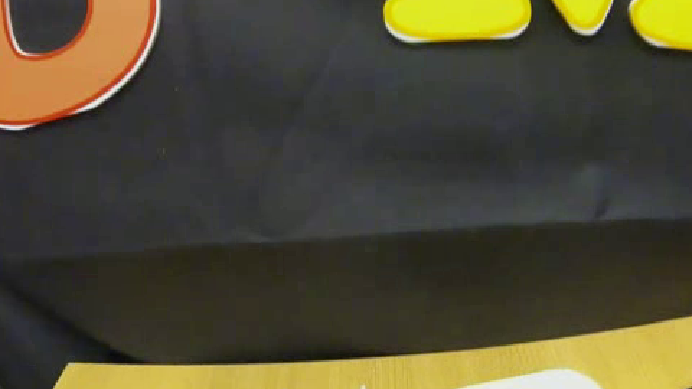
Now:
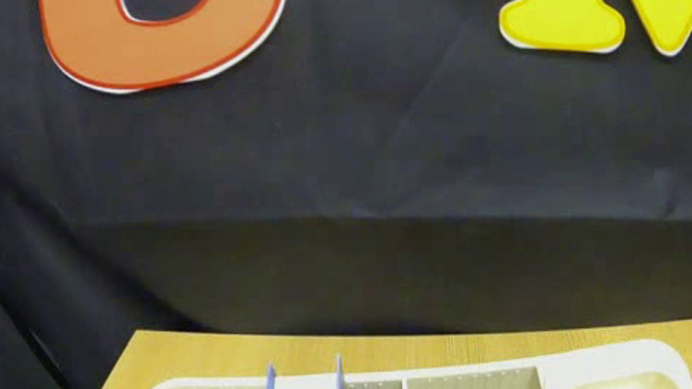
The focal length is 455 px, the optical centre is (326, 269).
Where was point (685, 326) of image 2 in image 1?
[640, 333]
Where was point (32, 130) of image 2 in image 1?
out of view
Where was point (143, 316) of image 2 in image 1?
[74, 348]
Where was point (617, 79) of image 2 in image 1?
[528, 67]
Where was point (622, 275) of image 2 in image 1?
[559, 284]
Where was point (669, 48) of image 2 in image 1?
[587, 26]
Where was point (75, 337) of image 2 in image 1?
[17, 370]
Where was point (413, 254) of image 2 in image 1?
[320, 275]
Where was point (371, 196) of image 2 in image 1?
[267, 218]
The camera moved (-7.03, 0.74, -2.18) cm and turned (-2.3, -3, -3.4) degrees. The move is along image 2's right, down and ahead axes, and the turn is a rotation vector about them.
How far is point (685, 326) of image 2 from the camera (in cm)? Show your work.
In image 1: (640, 333)
Lens distortion: too large to triangulate
Depth ≈ 44.6 cm
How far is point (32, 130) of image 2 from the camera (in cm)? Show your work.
In image 1: out of view, so can't triangulate
Depth ≈ 40.3 cm
